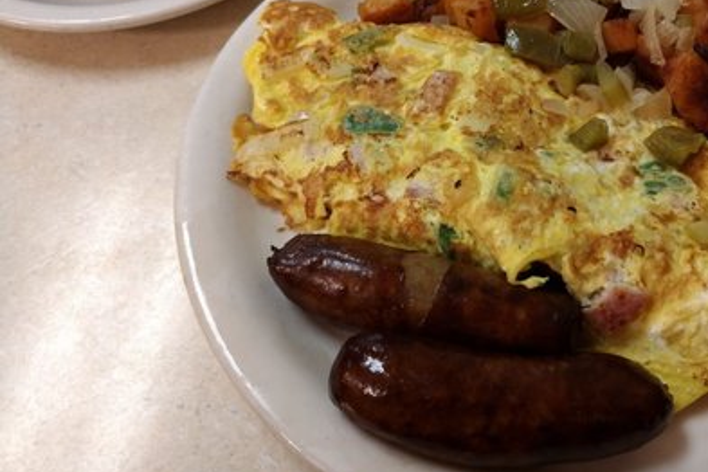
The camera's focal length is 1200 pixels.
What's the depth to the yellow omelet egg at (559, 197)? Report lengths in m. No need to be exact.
It's roughly 0.41 meters from the lens.
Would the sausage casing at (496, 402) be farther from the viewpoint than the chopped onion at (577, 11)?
No
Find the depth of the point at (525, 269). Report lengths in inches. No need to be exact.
Looks like 16 inches.
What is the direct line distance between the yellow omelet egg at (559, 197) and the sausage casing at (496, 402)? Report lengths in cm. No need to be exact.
I'd say 8 centimeters.
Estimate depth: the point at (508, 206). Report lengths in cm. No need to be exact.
About 41 centimeters.
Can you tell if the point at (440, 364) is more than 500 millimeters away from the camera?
No
